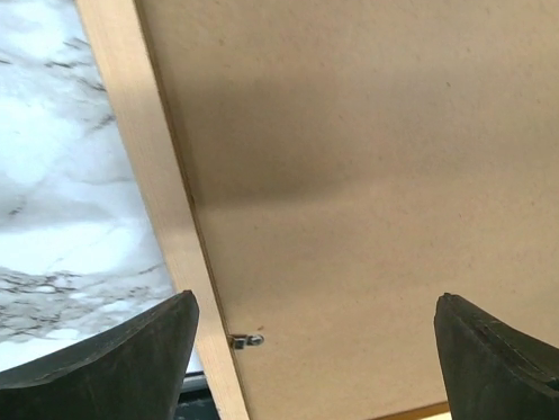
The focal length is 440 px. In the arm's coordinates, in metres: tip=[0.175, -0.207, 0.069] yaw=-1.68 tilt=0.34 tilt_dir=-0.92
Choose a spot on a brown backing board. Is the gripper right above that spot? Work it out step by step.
Brown backing board: at (424, 166)
Where the gripper would land: (292, 224)
Error right in the image: about 0.057 m
Error up in the image: about 0.021 m
Image right, in the arm's axes = (cos(yaw), sin(yaw)) = (cos(-1.68), sin(-1.68)) = (-0.109, -0.994)
Image up, in the arm's axes = (-sin(yaw), cos(yaw)) = (0.994, -0.109)
Move = error right * image right + error up * image up = 0.057 * (-0.109, -0.994) + 0.021 * (0.994, -0.109) = (0.015, -0.059) m
New position = tip + move = (0.175, -0.207) + (0.015, -0.059) = (0.190, -0.266) m
Distance to move = sqrt(0.015^2 + (-0.059)^2) = 0.061 m
Lined up (within 0.02 m)? 0.061 >= 0.02, so no
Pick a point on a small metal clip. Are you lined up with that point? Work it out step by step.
Small metal clip: at (244, 340)
Where the gripper would land: (292, 224)
Error right in the image: about -0.029 m
Error up in the image: about -0.066 m
Image right, in the arm's axes = (cos(yaw), sin(yaw)) = (cos(-1.68), sin(-1.68)) = (-0.109, -0.994)
Image up, in the arm's axes = (-sin(yaw), cos(yaw)) = (0.994, -0.109)
Move = error right * image right + error up * image up = -0.029 * (-0.109, -0.994) + (-0.066) * (0.994, -0.109) = (-0.062, 0.036) m
New position = tip + move = (0.175, -0.207) + (-0.062, 0.036) = (0.113, -0.171) m
Distance to move = sqrt((-0.062)^2 + 0.036^2) = 0.072 m
Lined up (within 0.02 m)? 0.072 >= 0.02, so no
